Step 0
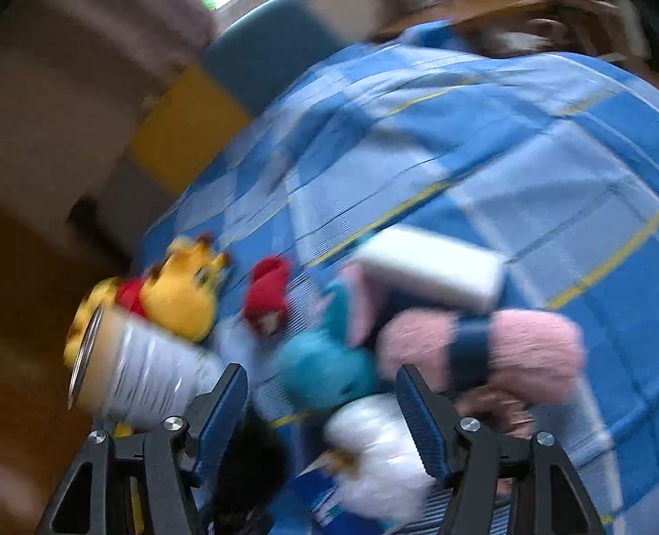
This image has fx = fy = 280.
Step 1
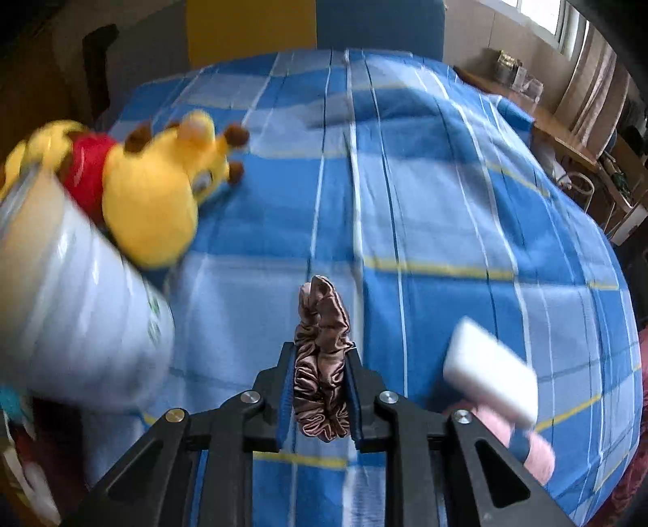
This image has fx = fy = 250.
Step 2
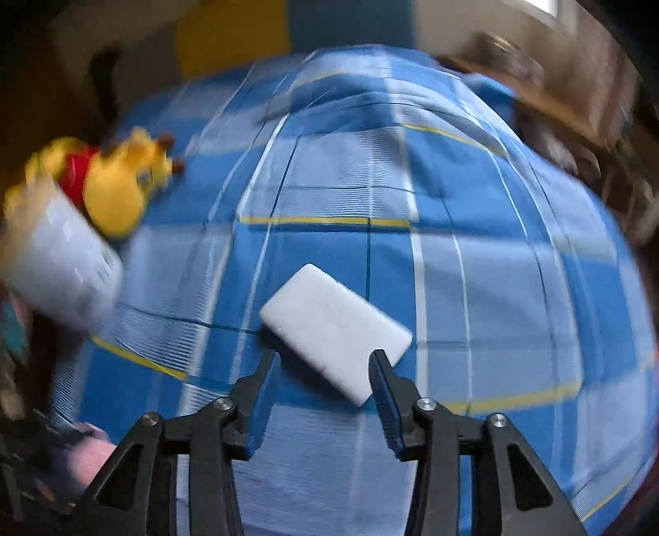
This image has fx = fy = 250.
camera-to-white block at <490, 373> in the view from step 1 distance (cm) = 13.1
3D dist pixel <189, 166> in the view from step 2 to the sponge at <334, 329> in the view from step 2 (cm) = 33.4
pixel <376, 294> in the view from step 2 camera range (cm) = 19.5
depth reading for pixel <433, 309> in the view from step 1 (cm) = 18.9
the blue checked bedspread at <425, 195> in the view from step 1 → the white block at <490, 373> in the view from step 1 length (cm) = 19.1
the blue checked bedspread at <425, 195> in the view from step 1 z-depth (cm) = 24.1
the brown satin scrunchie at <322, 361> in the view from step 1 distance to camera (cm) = 10.5
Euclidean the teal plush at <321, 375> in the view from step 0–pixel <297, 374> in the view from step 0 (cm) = 1.7
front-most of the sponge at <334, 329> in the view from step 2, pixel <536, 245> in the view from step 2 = sponge at <334, 329> in the view from step 2
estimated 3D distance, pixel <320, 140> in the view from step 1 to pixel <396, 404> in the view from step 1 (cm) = 32.4
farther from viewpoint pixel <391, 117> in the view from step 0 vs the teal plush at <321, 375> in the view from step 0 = pixel <391, 117> in the view from step 0
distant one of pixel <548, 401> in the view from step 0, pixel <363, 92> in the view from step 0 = pixel <363, 92> in the view from step 0
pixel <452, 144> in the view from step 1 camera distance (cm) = 25.5
